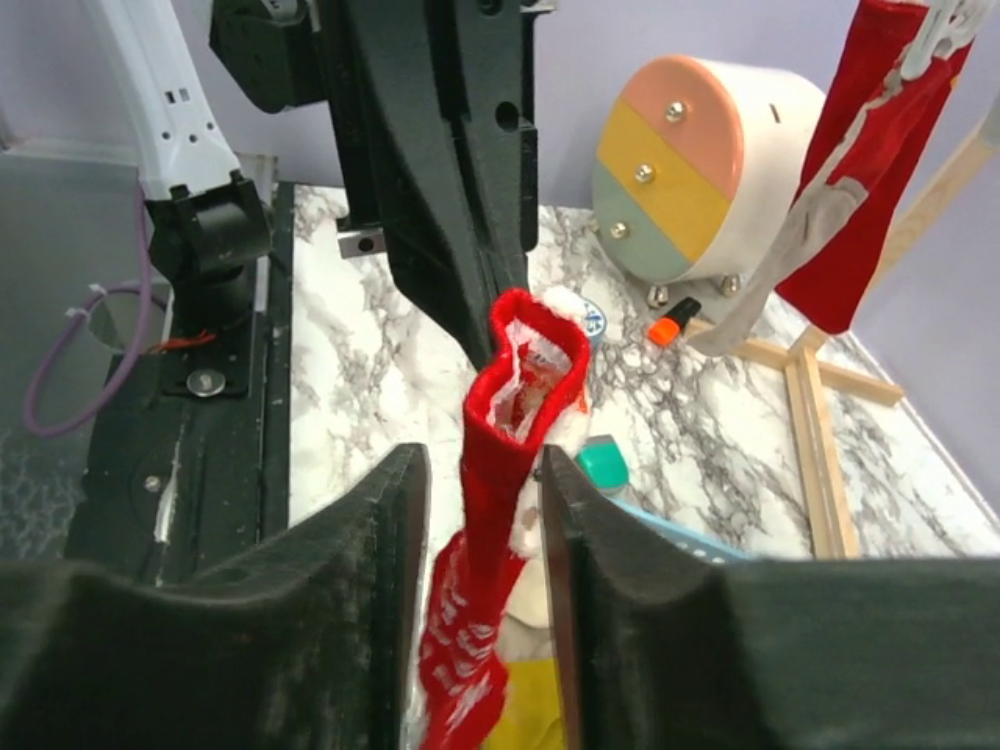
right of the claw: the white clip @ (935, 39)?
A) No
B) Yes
B
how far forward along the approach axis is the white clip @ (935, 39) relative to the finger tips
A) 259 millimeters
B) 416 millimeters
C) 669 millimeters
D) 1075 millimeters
A
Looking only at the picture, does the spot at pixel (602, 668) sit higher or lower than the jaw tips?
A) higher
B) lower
B
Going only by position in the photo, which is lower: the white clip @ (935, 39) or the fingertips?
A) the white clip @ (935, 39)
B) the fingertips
B
